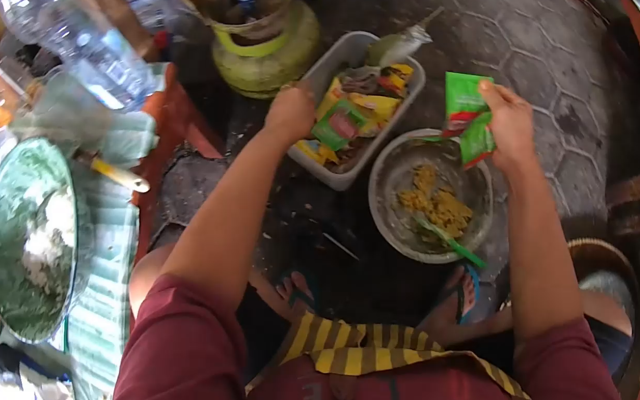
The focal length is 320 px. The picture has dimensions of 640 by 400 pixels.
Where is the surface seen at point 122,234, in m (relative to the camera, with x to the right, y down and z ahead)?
(-0.280, 0.050, 0.388)

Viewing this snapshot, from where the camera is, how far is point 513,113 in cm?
32.0

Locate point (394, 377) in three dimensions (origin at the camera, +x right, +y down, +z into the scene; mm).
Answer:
(66, 161, 251)

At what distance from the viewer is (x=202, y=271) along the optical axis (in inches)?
11.12

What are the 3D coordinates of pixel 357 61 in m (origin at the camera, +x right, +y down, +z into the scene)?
(0.080, -0.300, 0.642)

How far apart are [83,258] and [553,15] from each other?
1434 mm

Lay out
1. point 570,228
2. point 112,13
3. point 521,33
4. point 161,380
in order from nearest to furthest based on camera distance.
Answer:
point 161,380
point 112,13
point 570,228
point 521,33

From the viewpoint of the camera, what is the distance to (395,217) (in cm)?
70.0

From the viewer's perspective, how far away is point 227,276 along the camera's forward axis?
29.4 centimetres

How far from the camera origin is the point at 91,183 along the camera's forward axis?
38.9cm

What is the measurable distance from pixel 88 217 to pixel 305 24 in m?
0.544

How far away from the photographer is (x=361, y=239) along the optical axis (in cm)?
67.7

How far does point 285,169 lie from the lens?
723 millimetres

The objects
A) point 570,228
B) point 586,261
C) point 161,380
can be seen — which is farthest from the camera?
point 570,228

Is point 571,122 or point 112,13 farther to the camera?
point 571,122

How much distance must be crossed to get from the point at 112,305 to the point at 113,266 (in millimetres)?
57

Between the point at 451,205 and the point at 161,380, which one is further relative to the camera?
the point at 451,205

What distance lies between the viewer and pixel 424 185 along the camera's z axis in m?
0.699

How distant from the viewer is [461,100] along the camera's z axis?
36.3 centimetres

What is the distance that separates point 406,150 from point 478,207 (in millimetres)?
210

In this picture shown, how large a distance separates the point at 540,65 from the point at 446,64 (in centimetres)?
32.9

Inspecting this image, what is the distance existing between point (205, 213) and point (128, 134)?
0.733ft

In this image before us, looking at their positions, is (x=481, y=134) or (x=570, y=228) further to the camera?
(x=570, y=228)
